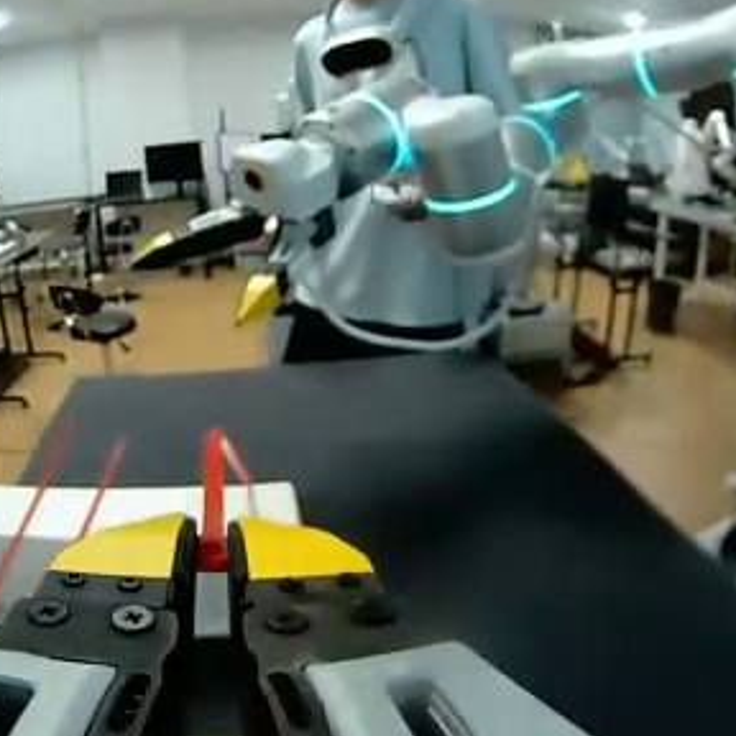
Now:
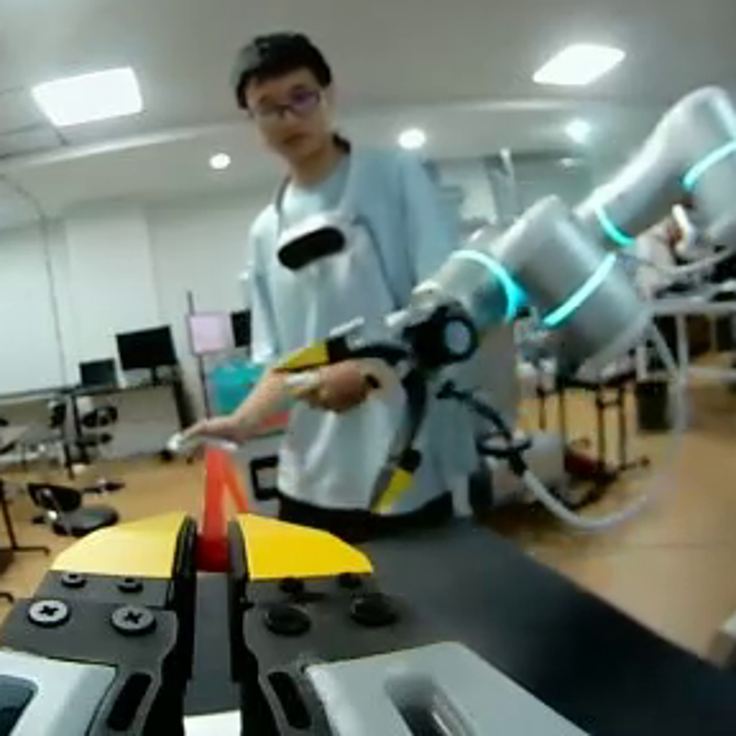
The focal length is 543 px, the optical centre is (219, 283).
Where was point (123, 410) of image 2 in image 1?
[147, 220]
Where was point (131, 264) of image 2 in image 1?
[165, 80]
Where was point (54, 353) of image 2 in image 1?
[82, 163]
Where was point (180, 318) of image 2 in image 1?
[211, 135]
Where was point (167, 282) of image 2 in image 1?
[200, 99]
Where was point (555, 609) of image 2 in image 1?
[552, 452]
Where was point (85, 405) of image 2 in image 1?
[109, 214]
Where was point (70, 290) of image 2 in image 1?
[101, 102]
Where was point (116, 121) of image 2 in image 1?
out of view
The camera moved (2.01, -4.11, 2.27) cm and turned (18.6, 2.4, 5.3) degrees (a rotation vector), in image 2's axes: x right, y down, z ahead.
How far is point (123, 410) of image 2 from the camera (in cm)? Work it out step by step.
In image 1: (147, 220)
Lens distortion: small
Corrected for the turn = (147, 220) rotated by (-18.6, -2.4, -5.3) degrees = (125, 406)
Parallax in y = 406 − 410 = -4 px, too small to triangulate
Depth by eye ≈ 464.9 cm
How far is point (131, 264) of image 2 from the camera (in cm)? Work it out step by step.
In image 1: (165, 80)
Lens distortion: too large to triangulate
Depth by eye ≈ 489.1 cm
